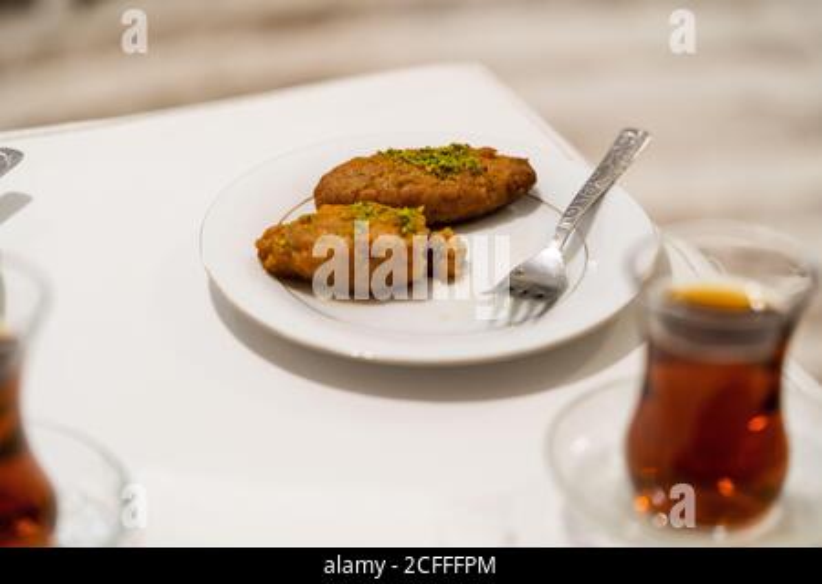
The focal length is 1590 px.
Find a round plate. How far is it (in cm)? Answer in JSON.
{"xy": [439, 312], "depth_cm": 61.0}
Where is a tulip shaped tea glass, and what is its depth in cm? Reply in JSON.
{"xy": [716, 371], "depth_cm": 49.8}
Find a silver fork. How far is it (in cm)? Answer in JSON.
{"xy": [552, 258], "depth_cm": 63.0}
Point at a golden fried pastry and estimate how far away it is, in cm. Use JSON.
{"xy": [430, 181], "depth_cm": 67.2}
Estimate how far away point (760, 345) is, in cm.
49.5
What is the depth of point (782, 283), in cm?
52.6
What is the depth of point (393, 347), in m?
0.57
